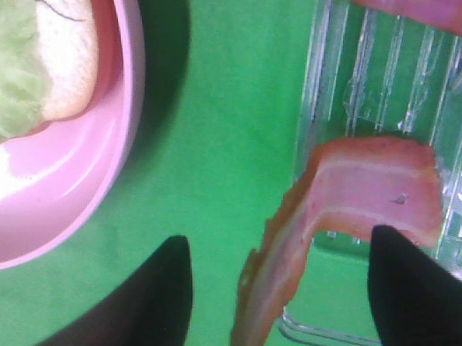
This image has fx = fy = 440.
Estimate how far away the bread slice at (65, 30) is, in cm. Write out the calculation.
Real span ~ 2.2 cm
Edge pixels: (39, 36), (95, 25)
Span in pixels = sqrt((95 - 39)**2 + (36 - 25)**2) = 57 px
Depth = focal length * real span / span in pixels = 440 * 2.2 / 57 = 17.0 cm
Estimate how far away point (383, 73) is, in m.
0.17
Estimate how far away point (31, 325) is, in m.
0.25
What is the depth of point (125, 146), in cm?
17.0
